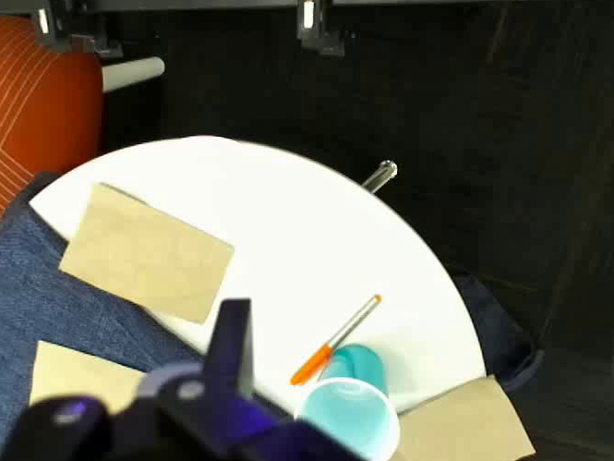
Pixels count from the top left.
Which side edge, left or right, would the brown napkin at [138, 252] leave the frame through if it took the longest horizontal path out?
right

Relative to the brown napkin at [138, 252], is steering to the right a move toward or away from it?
away from

